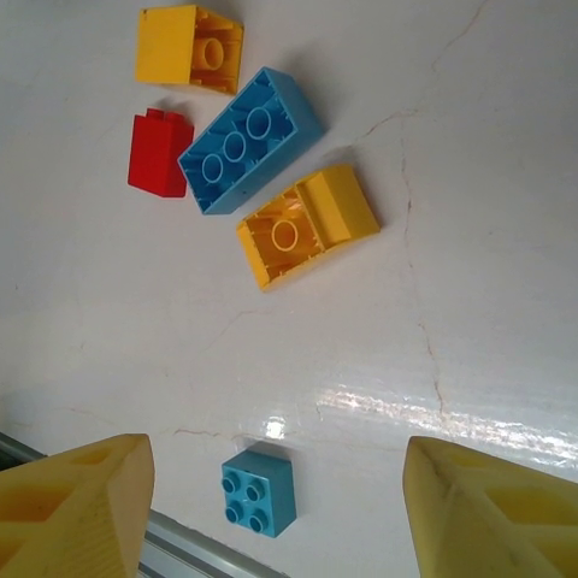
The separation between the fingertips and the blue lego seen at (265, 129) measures 15.0 centimetres.
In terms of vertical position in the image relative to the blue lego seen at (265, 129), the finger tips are further down.
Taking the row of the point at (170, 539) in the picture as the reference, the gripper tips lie above it.
